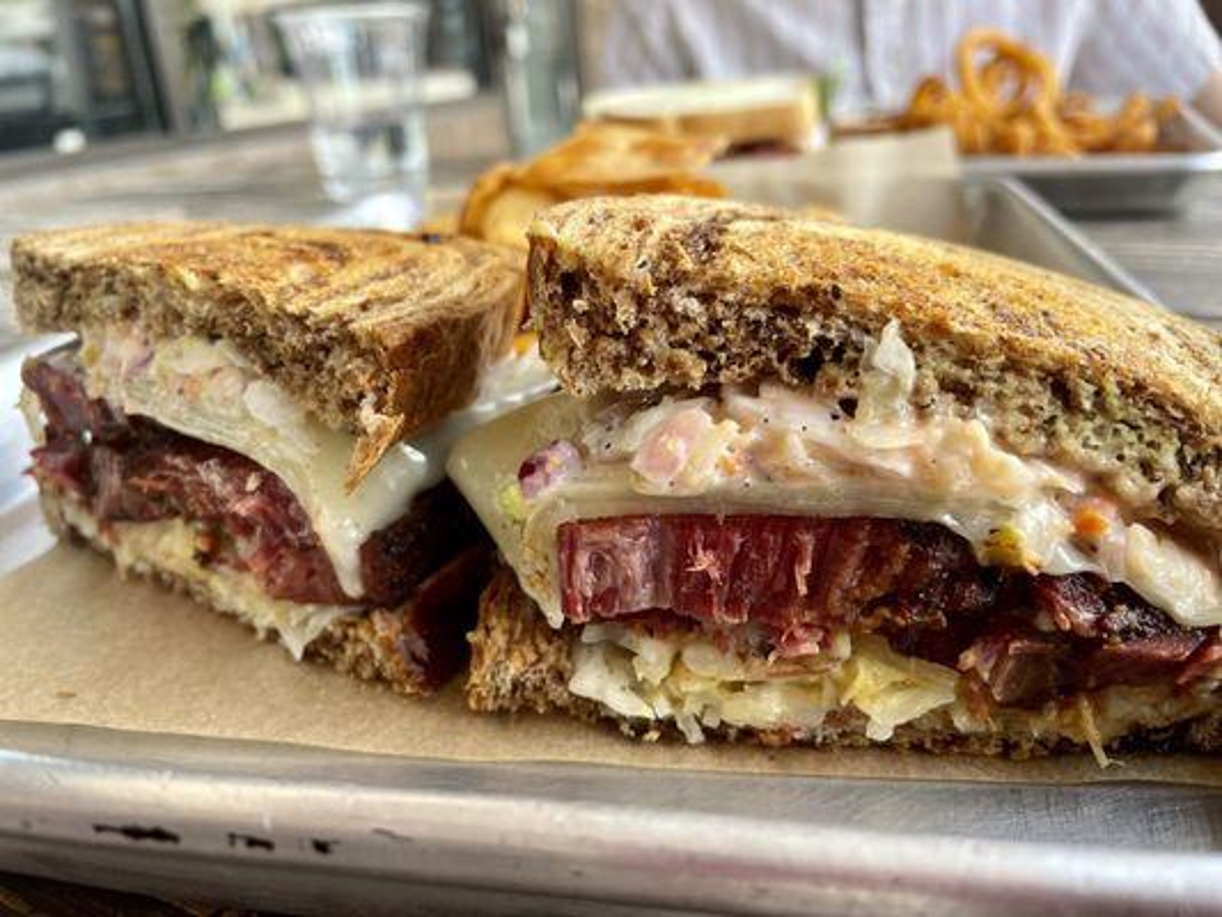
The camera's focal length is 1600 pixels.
Q1. depth from camera for the sandwich half at (278, 420)
Use millimeters. Just the number.
A1. 299

Q2. the depth at the spot at (1083, 505)? Use millimeters. Just the number.
A2. 264

Q3. More than 400 mm between the camera and the white cheese slice at (290, 429)?
A3. No

